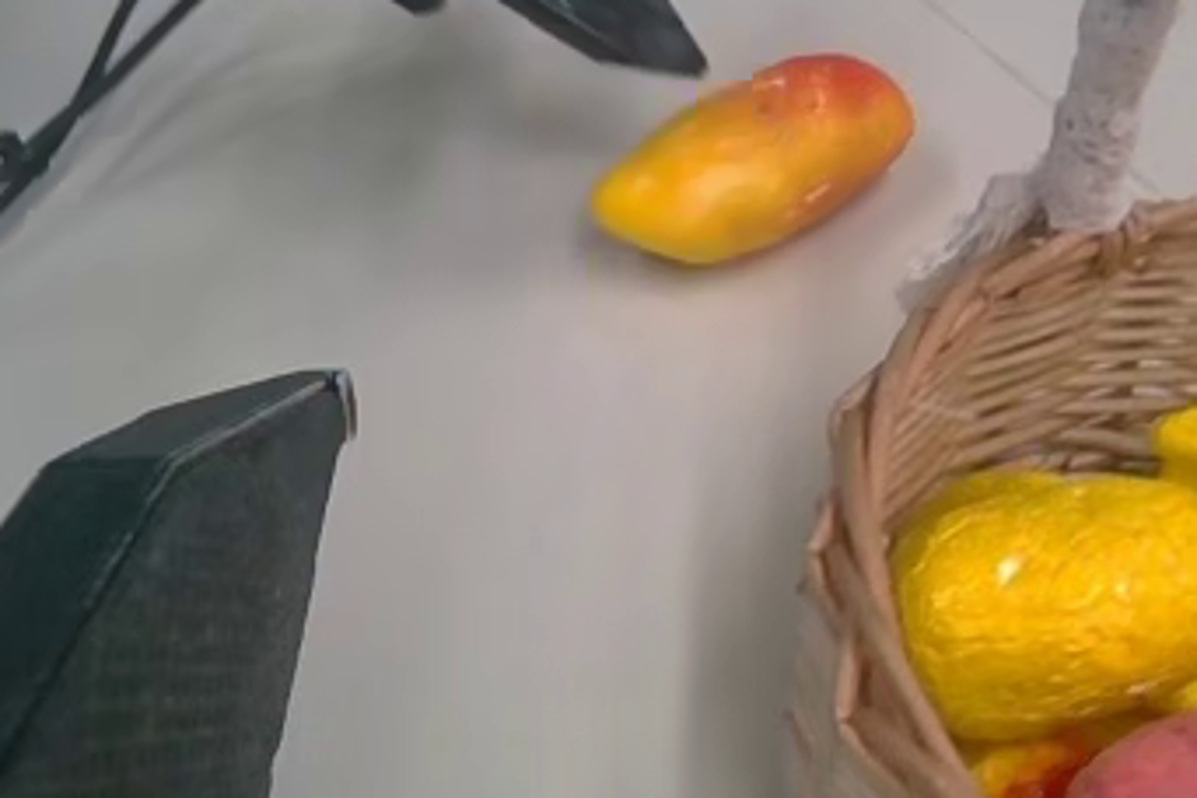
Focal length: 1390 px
Q1. how wide the mango @ (747, 166) is? Tell me briefly.
A1. Close to 48 mm.

Q2. How far does the camera sit from the mango @ (747, 166)? Tell me briefly.
A2. It's roughly 403 mm from the lens.

